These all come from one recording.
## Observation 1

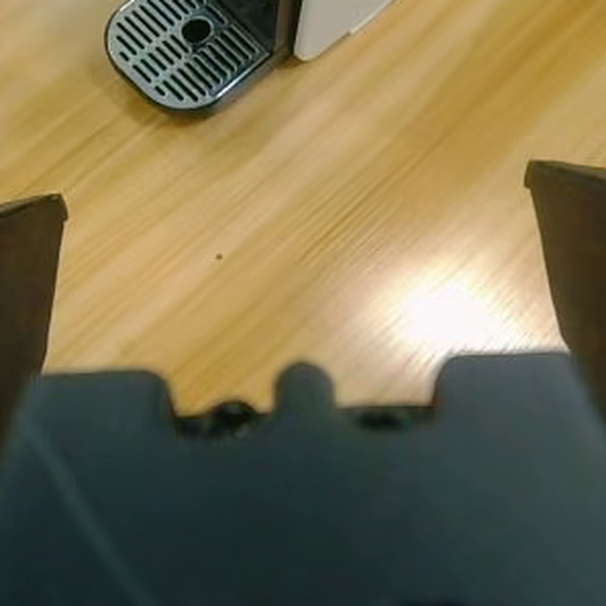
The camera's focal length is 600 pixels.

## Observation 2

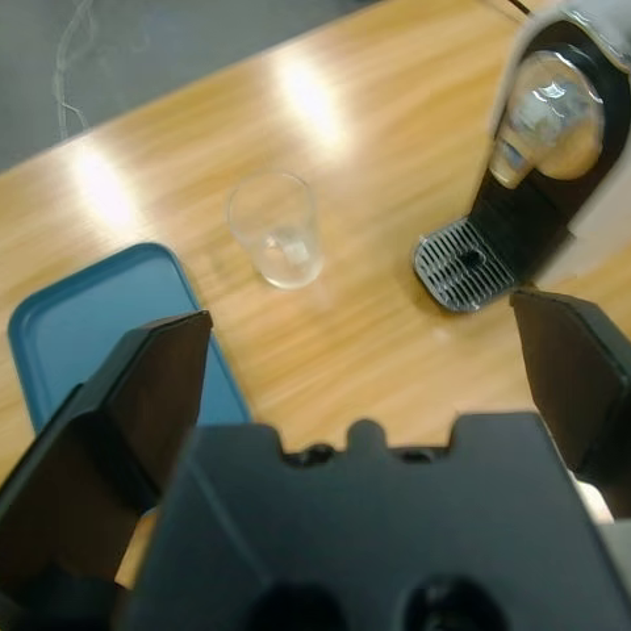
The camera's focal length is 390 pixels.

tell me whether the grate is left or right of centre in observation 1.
Left
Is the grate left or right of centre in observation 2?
Right
